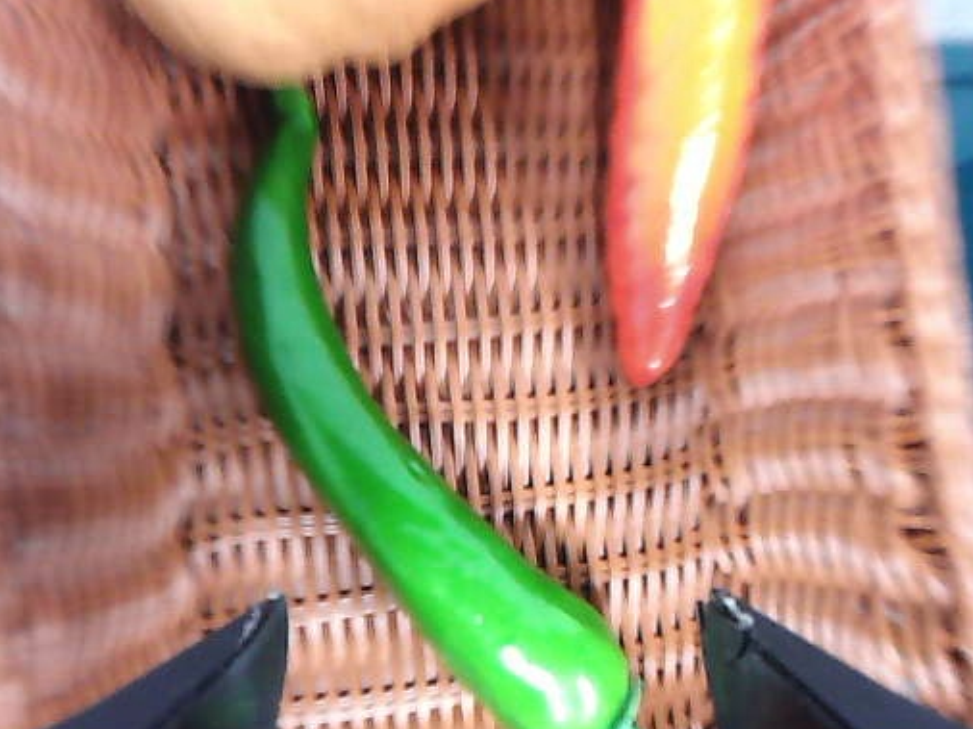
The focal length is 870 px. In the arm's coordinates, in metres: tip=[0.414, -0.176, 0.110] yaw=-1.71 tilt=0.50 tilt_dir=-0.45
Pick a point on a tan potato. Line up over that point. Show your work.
Tan potato: at (291, 12)
Where the gripper would land: (461, 603)
Gap right in the image ≈ -0.036 m
Gap up in the image ≈ 0.122 m
Image right, in the arm's axes = (cos(yaw), sin(yaw)) = (cos(-1.71), sin(-1.71)) = (-0.139, -0.990)
Image up, in the arm's axes = (-sin(yaw), cos(yaw)) = (0.990, -0.139)
Move = gap right × image right + gap up × image up = -0.036 × (-0.139, -0.990) + 0.122 × (0.990, -0.139) = (0.126, 0.019) m
Goal = tip + move = (0.414, -0.176) + (0.126, 0.019) = (0.540, -0.157) m
Length of the move = √(0.126² + 0.019²) = 0.127 m
Already lined up (within 0.02 m)? 0.127 ≥ 0.02, so no
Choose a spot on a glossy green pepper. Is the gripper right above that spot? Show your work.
Glossy green pepper: at (387, 502)
Where the gripper would land: (461, 603)
Gap right in the image ≈ -0.015 m
Gap up in the image ≈ 0.020 m
Image right, in the arm's axes = (cos(yaw), sin(yaw)) = (cos(-1.71), sin(-1.71)) = (-0.139, -0.990)
Image up, in the arm's axes = (-sin(yaw), cos(yaw)) = (0.990, -0.139)
Move = gap right × image right + gap up × image up = -0.015 × (-0.139, -0.990) + 0.020 × (0.990, -0.139) = (0.022, 0.012) m
Goal = tip + move = (0.414, -0.176) + (0.022, 0.012) = (0.436, -0.164) m
Length of the move = √(0.022² + 0.012²) = 0.025 m
Lined up (within 0.02 m)? 0.025 ≥ 0.02, so no
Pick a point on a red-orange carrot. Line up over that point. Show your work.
Red-orange carrot: at (677, 158)
Where the gripper would land: (461, 603)
Gap right in the image ≈ 0.052 m
Gap up in the image ≈ 0.102 m
Image right, in the arm's axes = (cos(yaw), sin(yaw)) = (cos(-1.71), sin(-1.71)) = (-0.139, -0.990)
Image up, in the arm's axes = (-sin(yaw), cos(yaw)) = (0.990, -0.139)
Move = gap right × image right + gap up × image up = 0.052 × (-0.139, -0.990) + 0.102 × (0.990, -0.139) = (0.094, -0.066) m
Goal = tip + move = (0.414, -0.176) + (0.094, -0.066) = (0.508, -0.242) m
Length of the move = √(0.094² + (-0.066)²) = 0.115 m
Already lined up (within 0.02 m)? 0.115 ≥ 0.02, so no
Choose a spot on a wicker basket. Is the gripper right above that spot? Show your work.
Wicker basket: at (793, 464)
Where the gripper would land: (461, 603)
Gap right in the image ≈ 0.086 m
Gap up in the image ≈ 0.031 m
Image right, in the arm's axes = (cos(yaw), sin(yaw)) = (cos(-1.71), sin(-1.71)) = (-0.139, -0.990)
Image up, in the arm's axes = (-sin(yaw), cos(yaw)) = (0.990, -0.139)
Move = gap right × image right + gap up × image up = 0.086 × (-0.139, -0.990) + 0.031 × (0.990, -0.139) = (0.019, -0.089) m
Goal = tip + move = (0.414, -0.176) + (0.019, -0.089) = (0.433, -0.265) m
Length of the move = √(0.019² + (-0.089)²) = 0.091 m
Lined up (within 0.02 m)? 0.091 ≥ 0.02, so no
